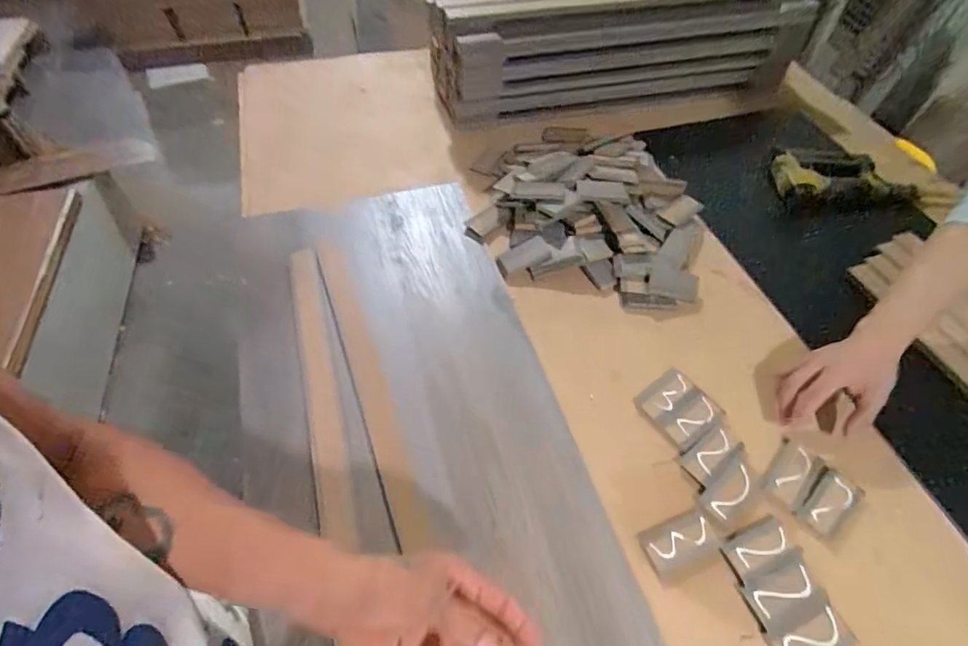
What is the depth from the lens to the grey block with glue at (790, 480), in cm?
58.8
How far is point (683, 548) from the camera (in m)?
0.53
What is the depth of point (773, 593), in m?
0.51
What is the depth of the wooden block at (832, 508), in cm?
56.2
